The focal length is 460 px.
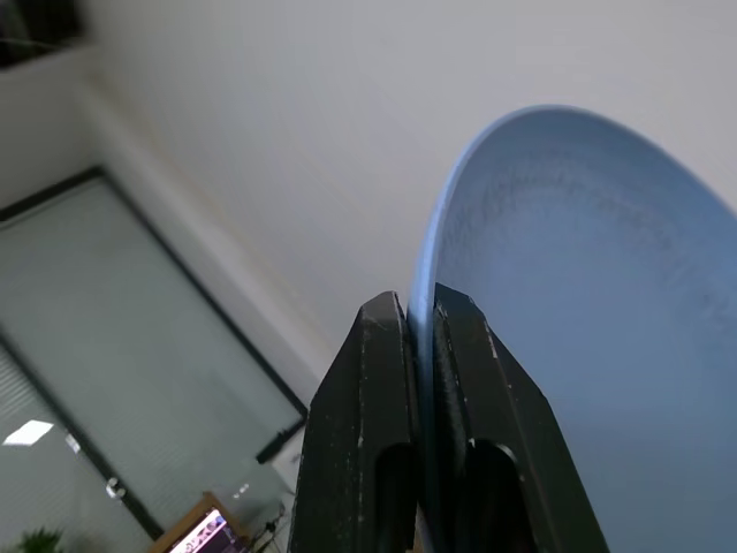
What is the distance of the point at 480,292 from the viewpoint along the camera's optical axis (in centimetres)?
12.8

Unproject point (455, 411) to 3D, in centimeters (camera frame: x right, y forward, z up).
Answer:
(1.3, 6.6, -2.0)

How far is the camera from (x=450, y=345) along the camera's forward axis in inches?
2.85

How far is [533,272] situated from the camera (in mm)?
142

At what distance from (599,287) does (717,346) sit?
0.207 feet

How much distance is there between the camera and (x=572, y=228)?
157mm

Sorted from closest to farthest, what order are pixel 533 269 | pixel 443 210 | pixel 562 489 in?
1. pixel 562 489
2. pixel 443 210
3. pixel 533 269

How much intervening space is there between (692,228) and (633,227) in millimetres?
28

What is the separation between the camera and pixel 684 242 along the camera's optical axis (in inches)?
7.08

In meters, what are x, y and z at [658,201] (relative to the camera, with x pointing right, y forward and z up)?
(0.115, 0.175, 0.029)

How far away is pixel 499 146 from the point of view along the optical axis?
0.132 m

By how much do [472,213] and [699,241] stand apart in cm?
11.7

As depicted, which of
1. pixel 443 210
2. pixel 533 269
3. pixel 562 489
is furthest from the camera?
pixel 533 269

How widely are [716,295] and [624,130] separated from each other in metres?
0.080

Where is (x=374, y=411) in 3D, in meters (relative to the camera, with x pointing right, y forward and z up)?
(0.002, 0.063, -0.019)

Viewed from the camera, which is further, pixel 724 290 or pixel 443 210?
pixel 724 290

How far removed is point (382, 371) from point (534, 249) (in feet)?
0.313

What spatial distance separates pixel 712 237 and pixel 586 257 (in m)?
0.064

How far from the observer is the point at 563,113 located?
0.146 meters

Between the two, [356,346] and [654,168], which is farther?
[654,168]

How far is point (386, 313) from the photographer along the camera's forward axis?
0.079m

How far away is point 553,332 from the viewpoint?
0.141 meters
